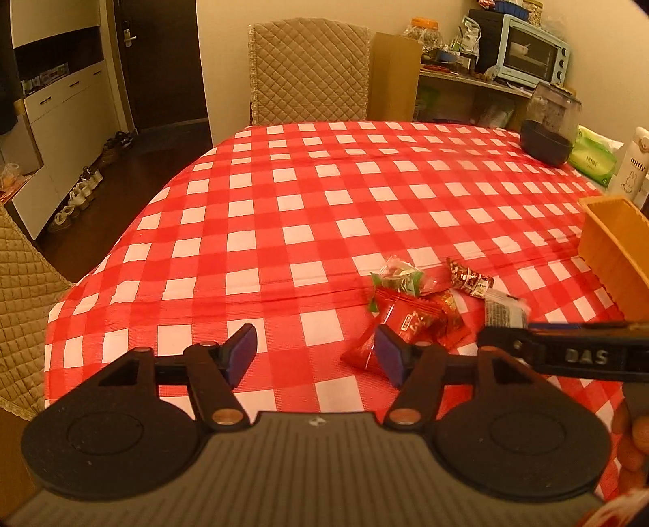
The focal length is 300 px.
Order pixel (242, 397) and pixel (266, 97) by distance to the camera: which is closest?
pixel (242, 397)
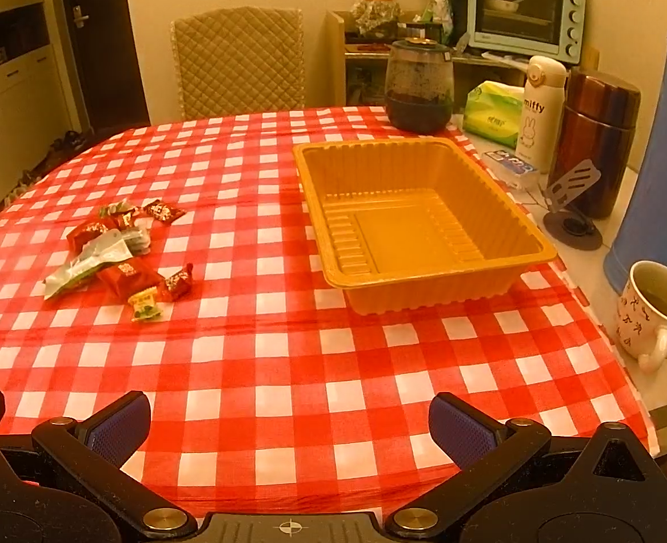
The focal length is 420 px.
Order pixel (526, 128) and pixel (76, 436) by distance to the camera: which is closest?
pixel (76, 436)
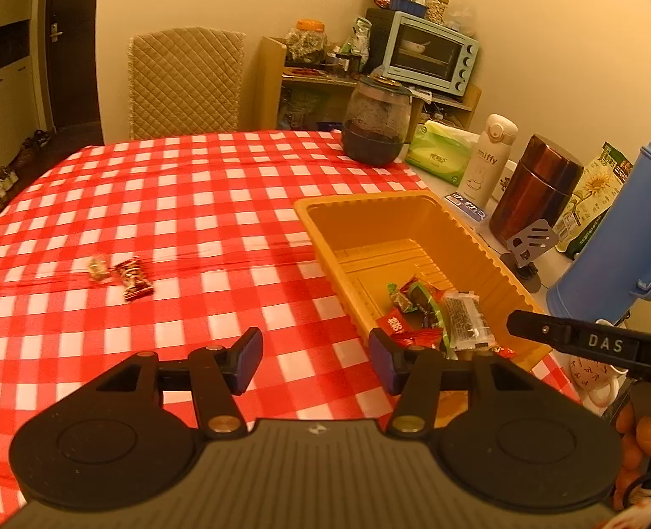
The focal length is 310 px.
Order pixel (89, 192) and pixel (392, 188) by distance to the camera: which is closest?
pixel (89, 192)
